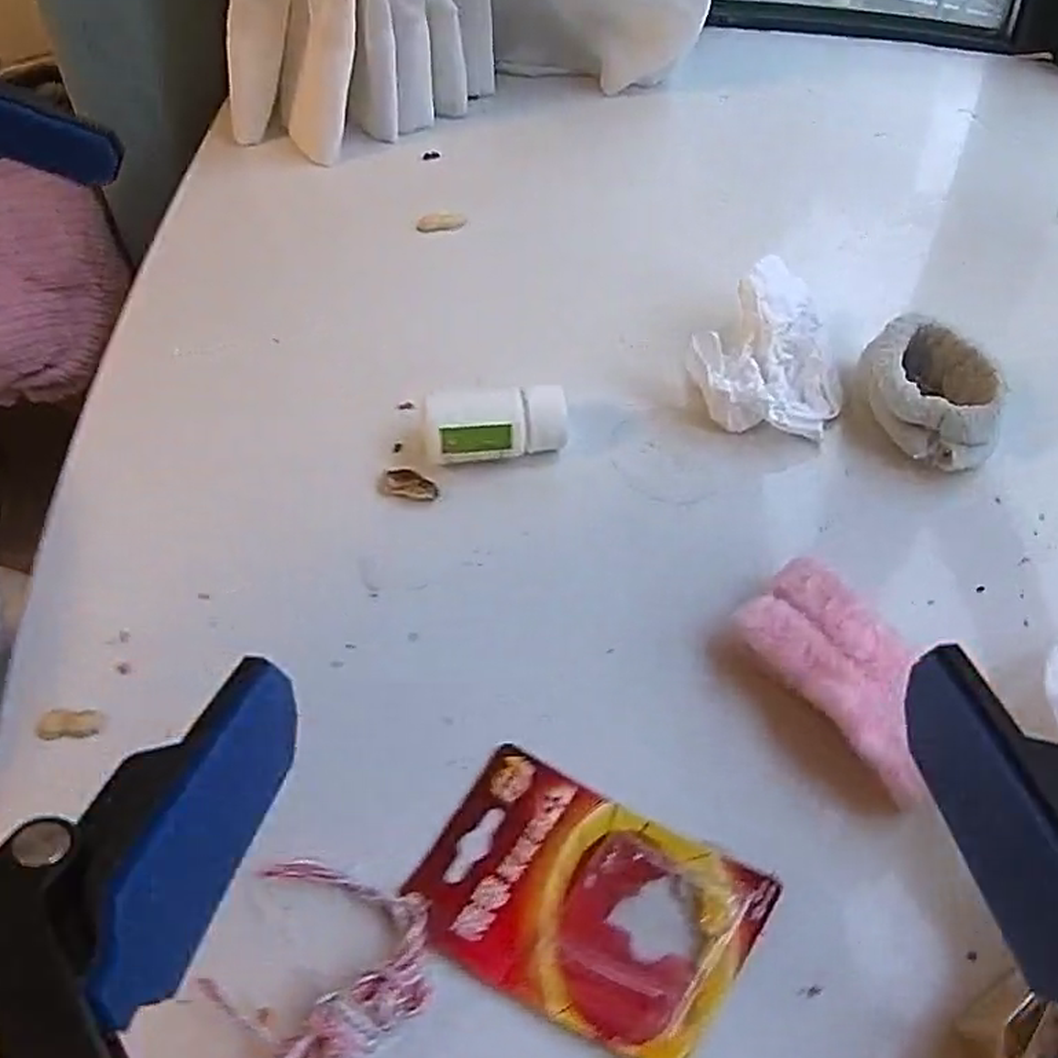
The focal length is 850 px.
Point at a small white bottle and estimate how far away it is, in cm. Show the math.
Pixel: (471, 421)
Edge pixels: (424, 430), (568, 415)
Size in pixels = √((568 - 424)² + (430 - 415)²) = 145 px
Real size ≈ 6.3 cm
Distance = focal length × real size / size in pixels = 850 × 6.3 / 145 = 36.9 cm
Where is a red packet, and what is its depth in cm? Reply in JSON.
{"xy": [601, 918], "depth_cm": 25.8}
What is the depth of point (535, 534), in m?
0.359
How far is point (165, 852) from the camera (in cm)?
7.3
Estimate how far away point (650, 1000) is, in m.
0.239
